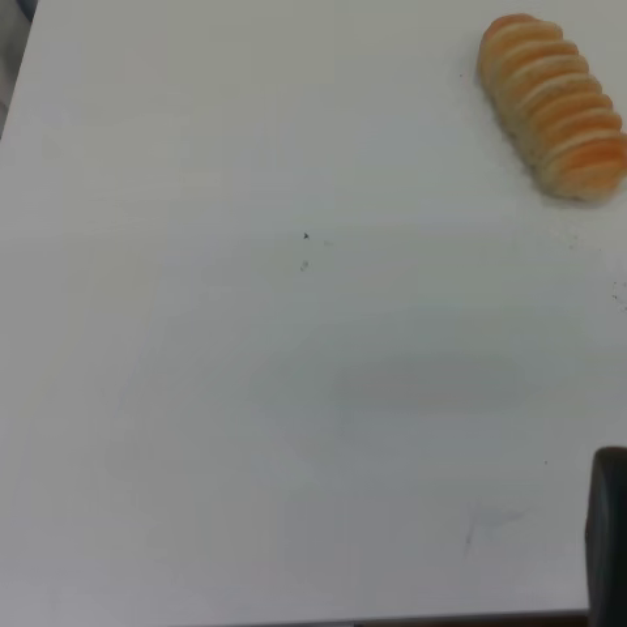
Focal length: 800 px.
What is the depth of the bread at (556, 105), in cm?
48.3
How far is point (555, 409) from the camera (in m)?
0.452
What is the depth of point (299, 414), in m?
0.456
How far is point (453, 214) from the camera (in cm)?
51.3
